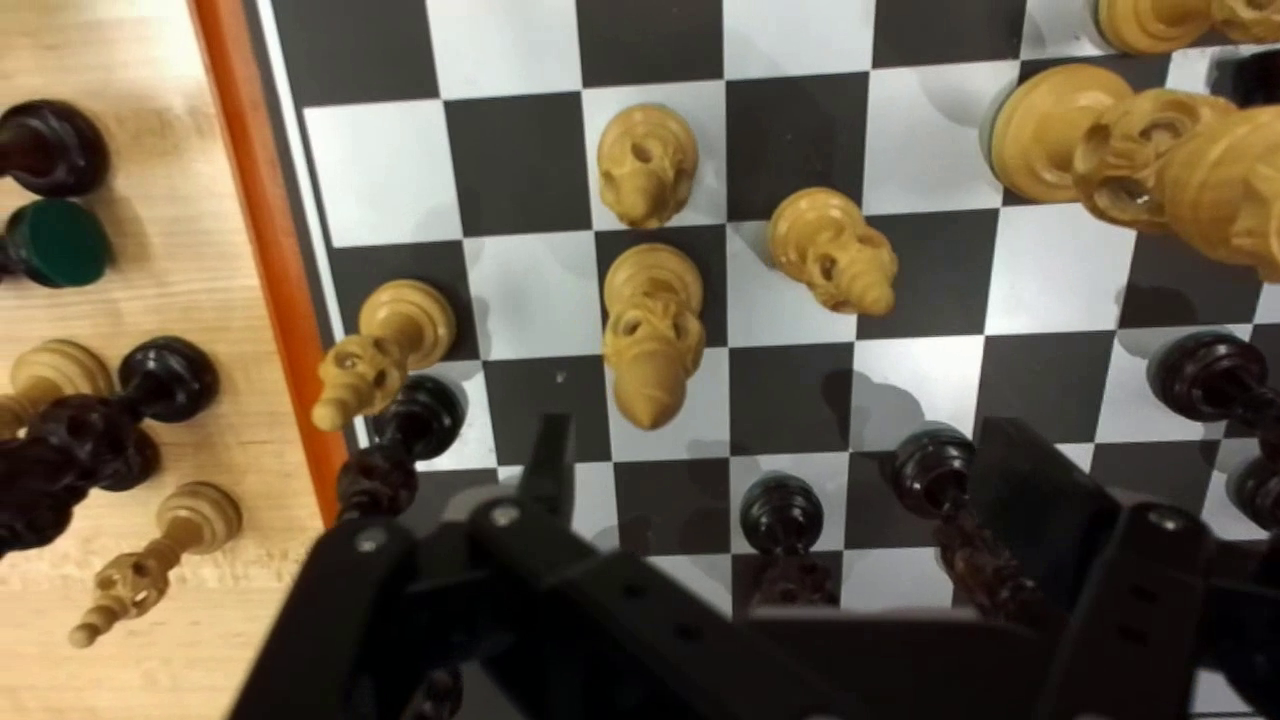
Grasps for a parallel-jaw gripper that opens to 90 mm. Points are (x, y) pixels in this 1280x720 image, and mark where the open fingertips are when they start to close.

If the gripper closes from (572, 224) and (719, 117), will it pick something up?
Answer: Yes

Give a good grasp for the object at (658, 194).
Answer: [[559, 153], [733, 202]]

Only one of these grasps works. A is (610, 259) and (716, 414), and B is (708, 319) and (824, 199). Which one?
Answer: A

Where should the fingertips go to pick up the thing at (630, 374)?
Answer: [[559, 330], [736, 345]]

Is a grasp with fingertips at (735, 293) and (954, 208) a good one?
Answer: Yes

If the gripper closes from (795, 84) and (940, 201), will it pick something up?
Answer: No

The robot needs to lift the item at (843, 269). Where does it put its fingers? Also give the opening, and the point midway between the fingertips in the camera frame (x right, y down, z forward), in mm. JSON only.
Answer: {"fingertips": [[747, 193], [918, 331]], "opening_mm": 56, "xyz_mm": [48, -24, 181]}

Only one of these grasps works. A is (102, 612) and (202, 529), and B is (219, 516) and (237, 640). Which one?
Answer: A

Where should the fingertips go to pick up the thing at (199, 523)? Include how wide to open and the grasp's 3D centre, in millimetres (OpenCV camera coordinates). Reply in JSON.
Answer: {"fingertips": [[140, 506], [159, 630]], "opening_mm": 52, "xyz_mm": [-167, 72, 250]}

